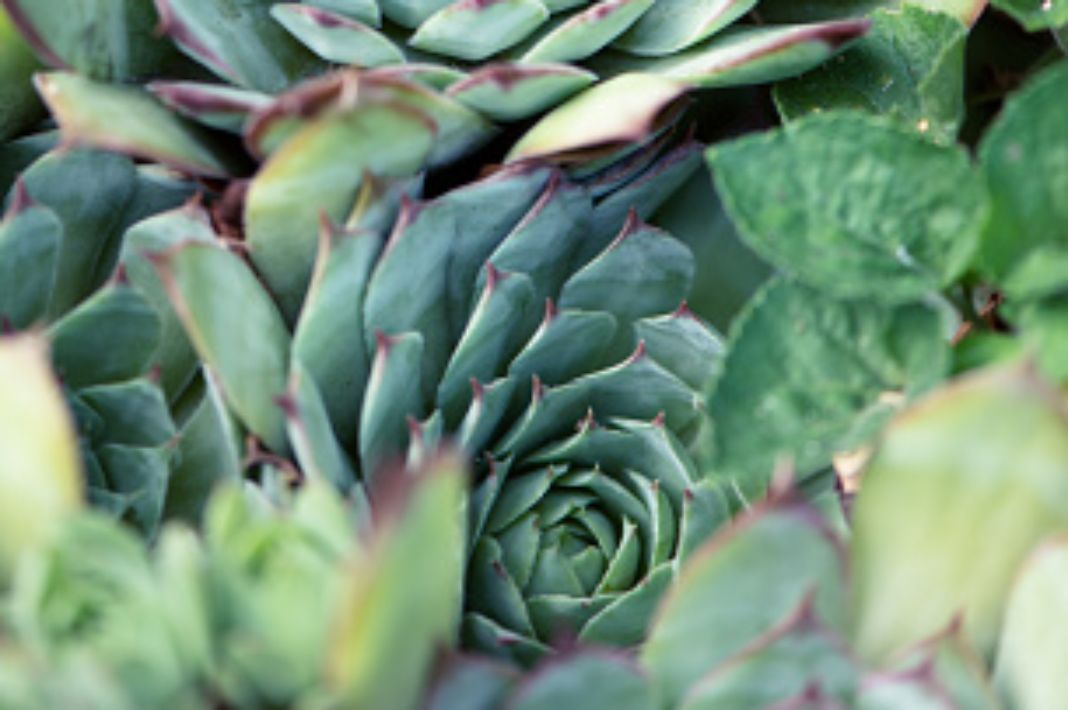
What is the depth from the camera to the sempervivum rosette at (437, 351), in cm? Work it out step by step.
Edges: (185, 333), (716, 333)
Actual size parallel to the image plane ≈ 5.5 cm
Size in the image = 716 − 185 = 531 px
Focal length ≈ 4020 px
Distance = focal length × actual size / size in the image = 4020 × 5.5 / 531 = 41.6 cm
